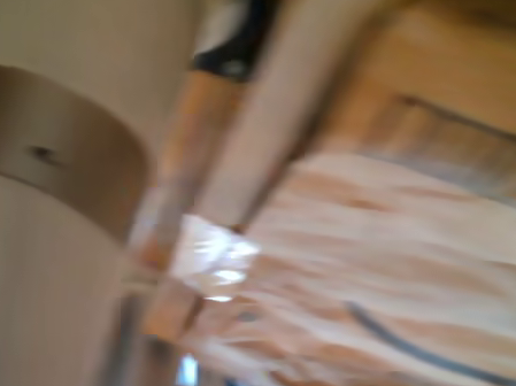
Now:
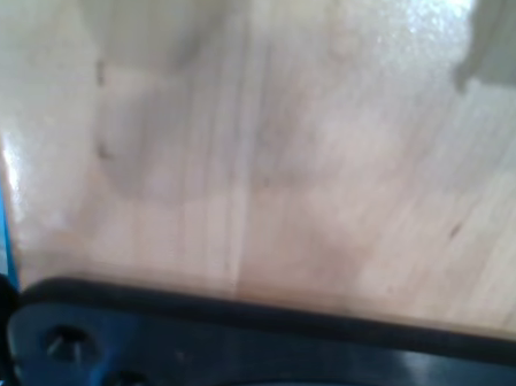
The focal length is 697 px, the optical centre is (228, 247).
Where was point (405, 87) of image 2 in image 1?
out of view
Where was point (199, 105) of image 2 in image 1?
out of view
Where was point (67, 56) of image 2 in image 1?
out of view
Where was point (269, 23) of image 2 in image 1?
out of view
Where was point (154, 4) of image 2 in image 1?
out of view
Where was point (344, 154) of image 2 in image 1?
out of view
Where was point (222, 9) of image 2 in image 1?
out of view
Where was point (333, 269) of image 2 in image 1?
out of view
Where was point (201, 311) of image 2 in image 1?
out of view
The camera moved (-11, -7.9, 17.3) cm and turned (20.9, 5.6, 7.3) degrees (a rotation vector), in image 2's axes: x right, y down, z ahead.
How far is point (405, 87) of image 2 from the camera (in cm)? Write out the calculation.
In image 1: out of view, so can't triangulate
Estimated depth: about 10.2 cm
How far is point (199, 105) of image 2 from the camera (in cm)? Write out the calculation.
In image 1: out of view, so can't triangulate
Estimated depth: about 10.8 cm
